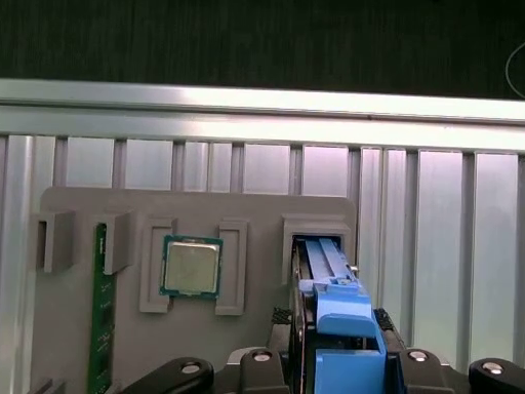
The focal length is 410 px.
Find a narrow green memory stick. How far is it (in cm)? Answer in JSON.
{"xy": [104, 311], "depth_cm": 24.5}
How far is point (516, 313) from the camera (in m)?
0.277
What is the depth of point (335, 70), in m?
1.100
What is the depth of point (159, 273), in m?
0.252
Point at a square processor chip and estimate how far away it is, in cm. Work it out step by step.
Position in the image: (191, 268)
Endpoints: (188, 297), (193, 237)
Size in pixels = sqrt((193 - 188)^2 + (297 - 237)^2) = 60 px
Real size ≈ 3.7 cm
Depth = focal length * real size / size in pixels = 410 * 3.7 / 60 = 25.3 cm
